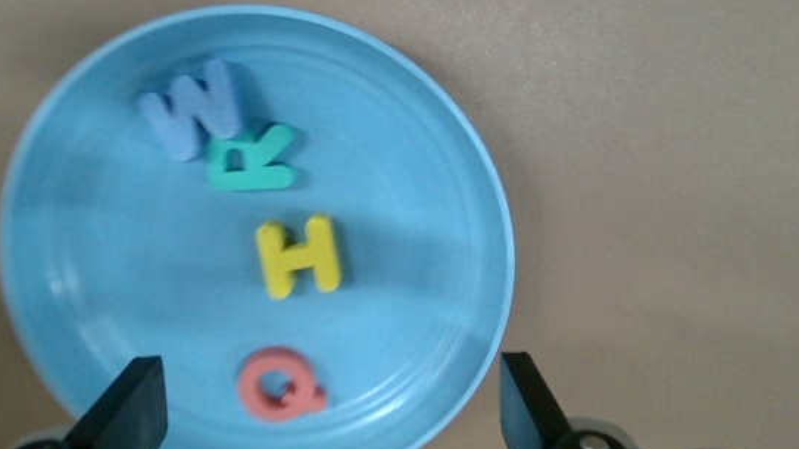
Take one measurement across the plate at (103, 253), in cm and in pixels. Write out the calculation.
True size ≈ 19.6 cm
Edges: (44, 101), (469, 395)
Size in the image = √((469 - 44)² + (395 - 101)²) = 517 px
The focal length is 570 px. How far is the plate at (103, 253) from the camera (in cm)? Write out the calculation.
Distance = focal length · true size / size in the image = 570 · 19.6 / 517 = 21.6 cm
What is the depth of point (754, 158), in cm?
23.0
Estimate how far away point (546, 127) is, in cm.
23.0
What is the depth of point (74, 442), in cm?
11.2
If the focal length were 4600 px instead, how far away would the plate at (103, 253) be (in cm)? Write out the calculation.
Distance = focal length · true size / size in the image = 4600 · 19.6 / 517 = 174.4 cm
